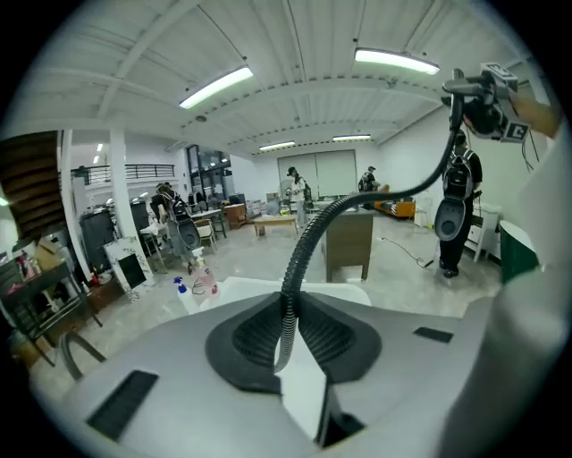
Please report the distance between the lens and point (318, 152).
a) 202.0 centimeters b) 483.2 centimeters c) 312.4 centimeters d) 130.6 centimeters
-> b) 483.2 centimeters
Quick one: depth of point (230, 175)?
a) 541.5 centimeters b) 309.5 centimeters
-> a) 541.5 centimeters
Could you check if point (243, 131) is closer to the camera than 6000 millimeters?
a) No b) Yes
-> b) Yes
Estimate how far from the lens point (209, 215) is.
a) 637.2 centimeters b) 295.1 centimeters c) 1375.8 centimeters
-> b) 295.1 centimeters
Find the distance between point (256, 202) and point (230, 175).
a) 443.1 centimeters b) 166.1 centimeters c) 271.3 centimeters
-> b) 166.1 centimeters
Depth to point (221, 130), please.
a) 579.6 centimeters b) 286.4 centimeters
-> b) 286.4 centimeters
